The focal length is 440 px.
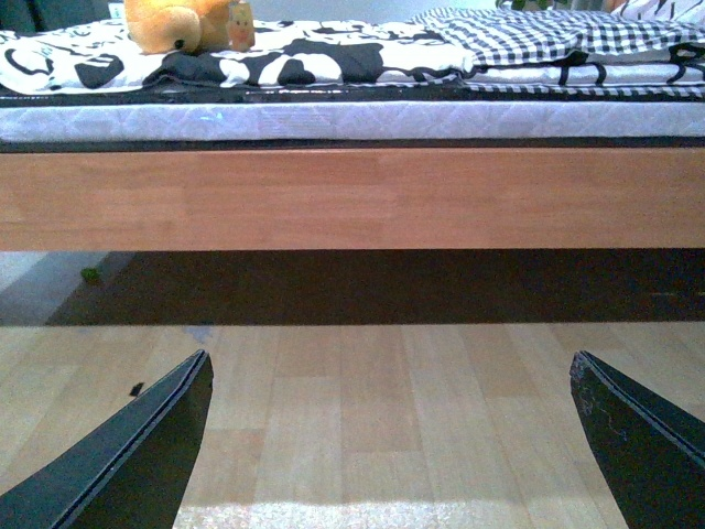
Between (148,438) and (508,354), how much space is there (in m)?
0.941

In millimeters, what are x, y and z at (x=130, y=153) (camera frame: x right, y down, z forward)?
(-334, -174, 656)

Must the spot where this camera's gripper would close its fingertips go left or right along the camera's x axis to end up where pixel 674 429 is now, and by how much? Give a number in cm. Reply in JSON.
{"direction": "right", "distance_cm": 4.7}

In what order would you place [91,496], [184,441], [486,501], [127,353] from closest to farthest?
[91,496] < [184,441] < [486,501] < [127,353]

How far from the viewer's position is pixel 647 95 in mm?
681

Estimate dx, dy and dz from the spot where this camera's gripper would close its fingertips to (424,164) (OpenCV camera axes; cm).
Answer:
(10.2, -18.1, 56.8)

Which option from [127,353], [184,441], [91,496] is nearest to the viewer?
[91,496]

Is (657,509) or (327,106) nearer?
(657,509)

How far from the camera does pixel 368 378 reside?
0.871 m

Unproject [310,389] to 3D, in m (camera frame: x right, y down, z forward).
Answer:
(-0.082, 0.233, 0.848)

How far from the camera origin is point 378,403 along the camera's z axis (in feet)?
2.670

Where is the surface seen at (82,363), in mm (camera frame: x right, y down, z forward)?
(-565, 196, 907)

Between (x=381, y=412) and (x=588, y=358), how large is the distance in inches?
29.14

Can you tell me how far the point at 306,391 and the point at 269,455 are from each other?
154 millimetres

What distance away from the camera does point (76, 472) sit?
65mm

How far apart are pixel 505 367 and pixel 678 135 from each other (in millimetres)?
507

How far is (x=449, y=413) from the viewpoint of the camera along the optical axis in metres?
0.791

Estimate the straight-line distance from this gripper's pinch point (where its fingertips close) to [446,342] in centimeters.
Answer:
89.7

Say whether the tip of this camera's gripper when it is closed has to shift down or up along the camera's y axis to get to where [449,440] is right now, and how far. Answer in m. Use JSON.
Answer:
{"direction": "down", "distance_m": 0.267}

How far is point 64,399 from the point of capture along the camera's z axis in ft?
2.694

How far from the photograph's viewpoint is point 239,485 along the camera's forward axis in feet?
2.182

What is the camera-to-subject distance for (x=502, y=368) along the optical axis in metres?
0.893

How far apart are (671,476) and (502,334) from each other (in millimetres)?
961

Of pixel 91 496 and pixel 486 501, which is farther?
pixel 486 501

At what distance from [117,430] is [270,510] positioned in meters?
0.649

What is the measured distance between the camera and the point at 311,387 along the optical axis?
851 millimetres
